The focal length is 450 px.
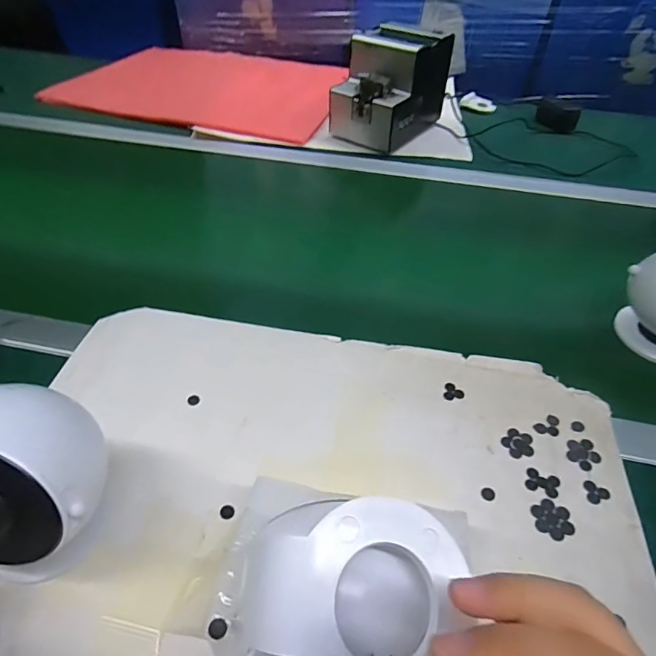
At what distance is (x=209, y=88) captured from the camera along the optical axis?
106.1 cm

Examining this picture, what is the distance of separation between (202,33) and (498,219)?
829mm

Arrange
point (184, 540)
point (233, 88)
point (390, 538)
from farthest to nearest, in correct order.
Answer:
1. point (233, 88)
2. point (184, 540)
3. point (390, 538)

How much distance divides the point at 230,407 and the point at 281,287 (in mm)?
851

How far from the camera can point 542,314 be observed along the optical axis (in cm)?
113.7

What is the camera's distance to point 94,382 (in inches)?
16.23

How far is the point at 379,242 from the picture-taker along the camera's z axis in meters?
1.189

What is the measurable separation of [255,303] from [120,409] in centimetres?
86.2

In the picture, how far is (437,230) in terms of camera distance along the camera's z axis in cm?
115.9

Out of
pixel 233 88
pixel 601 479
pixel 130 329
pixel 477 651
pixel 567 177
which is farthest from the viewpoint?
pixel 233 88

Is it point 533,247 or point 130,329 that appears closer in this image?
point 130,329

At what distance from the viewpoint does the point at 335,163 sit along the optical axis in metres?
0.795

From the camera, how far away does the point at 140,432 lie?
37.7cm

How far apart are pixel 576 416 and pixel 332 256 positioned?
0.876 m

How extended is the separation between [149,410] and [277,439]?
0.376 feet

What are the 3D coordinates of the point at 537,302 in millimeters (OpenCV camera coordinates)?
(524, -64, 1135)

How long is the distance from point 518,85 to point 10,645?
47.63 inches

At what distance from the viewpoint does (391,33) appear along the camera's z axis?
75.5 centimetres

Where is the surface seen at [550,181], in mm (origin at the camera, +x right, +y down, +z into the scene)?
(362, -237, 737)

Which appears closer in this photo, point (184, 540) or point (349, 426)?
point (184, 540)

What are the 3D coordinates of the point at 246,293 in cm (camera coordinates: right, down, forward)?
(-22.2, -9.4, 123.6)

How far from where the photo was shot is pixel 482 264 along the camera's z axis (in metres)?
1.164

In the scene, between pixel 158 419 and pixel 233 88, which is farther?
pixel 233 88
